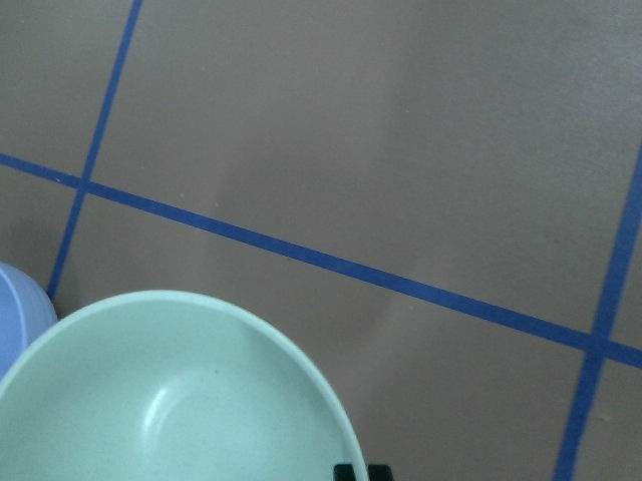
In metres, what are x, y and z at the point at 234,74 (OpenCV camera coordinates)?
(-0.067, -0.127, 0.358)

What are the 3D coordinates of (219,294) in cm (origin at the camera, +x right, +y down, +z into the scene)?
(-7.5, 4.1, 34.1)

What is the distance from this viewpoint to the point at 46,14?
43.1cm

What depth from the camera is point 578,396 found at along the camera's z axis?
0.860 feet

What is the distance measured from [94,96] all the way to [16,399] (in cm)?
30.5

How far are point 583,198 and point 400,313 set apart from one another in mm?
129

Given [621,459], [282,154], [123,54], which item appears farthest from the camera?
[123,54]

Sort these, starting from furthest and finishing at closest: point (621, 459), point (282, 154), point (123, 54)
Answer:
point (123, 54) → point (282, 154) → point (621, 459)

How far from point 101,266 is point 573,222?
34.6 centimetres

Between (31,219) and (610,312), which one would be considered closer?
(610,312)

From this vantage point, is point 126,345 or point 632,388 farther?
point 632,388

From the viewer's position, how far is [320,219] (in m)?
0.323

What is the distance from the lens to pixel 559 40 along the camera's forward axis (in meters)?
0.287

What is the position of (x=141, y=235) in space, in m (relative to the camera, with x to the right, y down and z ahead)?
(-0.143, -0.002, 0.369)

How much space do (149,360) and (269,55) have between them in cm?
25.0

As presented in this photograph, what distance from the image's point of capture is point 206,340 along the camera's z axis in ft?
0.617

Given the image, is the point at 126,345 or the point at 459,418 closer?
the point at 126,345

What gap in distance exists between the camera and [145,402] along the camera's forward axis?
0.639 feet

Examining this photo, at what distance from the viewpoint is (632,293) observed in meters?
0.260

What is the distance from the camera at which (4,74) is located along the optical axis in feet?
1.445

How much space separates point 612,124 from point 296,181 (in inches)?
7.90

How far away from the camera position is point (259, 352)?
0.613 ft

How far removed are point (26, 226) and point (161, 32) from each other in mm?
207
